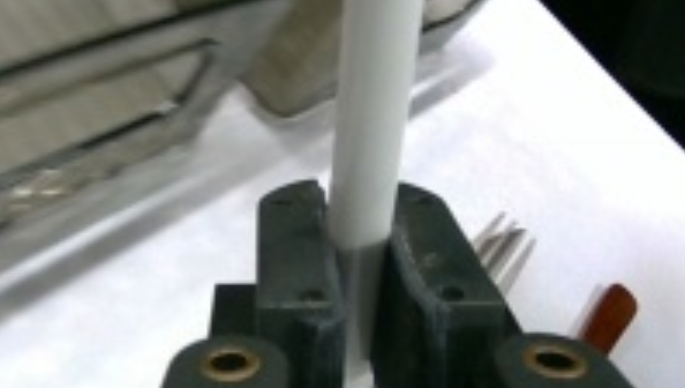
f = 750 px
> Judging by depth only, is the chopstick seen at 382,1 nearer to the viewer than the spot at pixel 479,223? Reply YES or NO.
YES
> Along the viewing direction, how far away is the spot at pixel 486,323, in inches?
3.0 inches
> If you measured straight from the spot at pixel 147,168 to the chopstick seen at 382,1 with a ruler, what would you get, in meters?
0.178 meters
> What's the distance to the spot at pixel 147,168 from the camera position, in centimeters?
24.1 centimeters
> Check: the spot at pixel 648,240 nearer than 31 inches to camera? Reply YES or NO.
YES
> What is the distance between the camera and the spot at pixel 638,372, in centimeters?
33.2 centimeters
